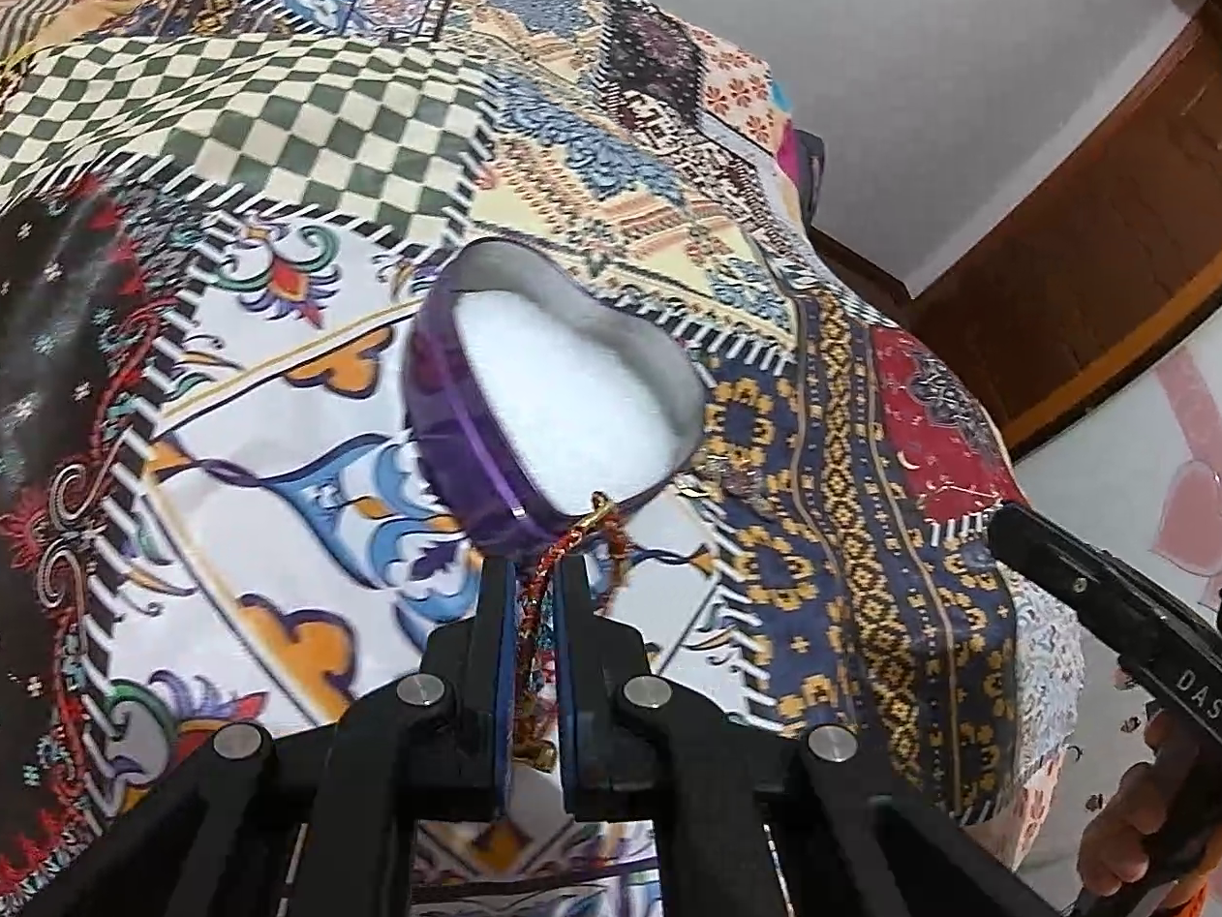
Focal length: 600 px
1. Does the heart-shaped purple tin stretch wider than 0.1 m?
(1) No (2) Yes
1
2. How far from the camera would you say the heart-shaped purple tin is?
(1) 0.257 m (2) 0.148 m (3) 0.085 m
2
